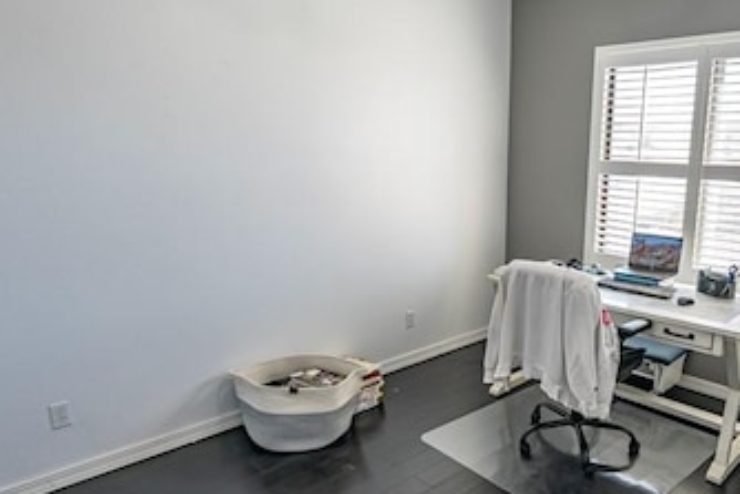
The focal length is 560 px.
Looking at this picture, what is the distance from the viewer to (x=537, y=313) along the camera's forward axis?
238 centimetres

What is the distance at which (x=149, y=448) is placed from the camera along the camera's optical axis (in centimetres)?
288

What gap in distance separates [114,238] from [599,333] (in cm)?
210

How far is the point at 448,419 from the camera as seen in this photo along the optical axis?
9.91 ft

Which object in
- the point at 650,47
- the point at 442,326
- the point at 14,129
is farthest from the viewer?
the point at 442,326

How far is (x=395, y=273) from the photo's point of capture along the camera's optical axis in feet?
11.9

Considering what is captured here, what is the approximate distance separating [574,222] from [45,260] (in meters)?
2.87

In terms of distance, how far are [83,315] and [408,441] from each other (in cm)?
154

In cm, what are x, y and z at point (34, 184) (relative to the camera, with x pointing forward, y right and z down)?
(254, -124, -23)

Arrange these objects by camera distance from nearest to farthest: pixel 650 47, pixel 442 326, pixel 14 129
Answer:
1. pixel 14 129
2. pixel 650 47
3. pixel 442 326

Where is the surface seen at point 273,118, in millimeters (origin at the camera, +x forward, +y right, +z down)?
(3037, -438, -640)

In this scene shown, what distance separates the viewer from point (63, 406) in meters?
2.69

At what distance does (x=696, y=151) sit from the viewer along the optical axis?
114 inches

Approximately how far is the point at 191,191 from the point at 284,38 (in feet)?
2.91

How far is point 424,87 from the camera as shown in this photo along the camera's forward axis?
356 centimetres

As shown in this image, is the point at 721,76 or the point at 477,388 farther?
the point at 477,388

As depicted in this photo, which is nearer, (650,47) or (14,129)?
(14,129)

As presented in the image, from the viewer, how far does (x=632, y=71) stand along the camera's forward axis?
3220mm

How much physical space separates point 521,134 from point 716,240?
160 cm

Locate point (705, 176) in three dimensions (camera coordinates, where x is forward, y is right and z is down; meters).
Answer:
(2.87, 1.91, -0.41)

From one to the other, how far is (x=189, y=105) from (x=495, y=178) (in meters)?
2.11

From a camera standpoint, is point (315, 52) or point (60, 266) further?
point (315, 52)

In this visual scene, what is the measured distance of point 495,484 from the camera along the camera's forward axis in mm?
2390
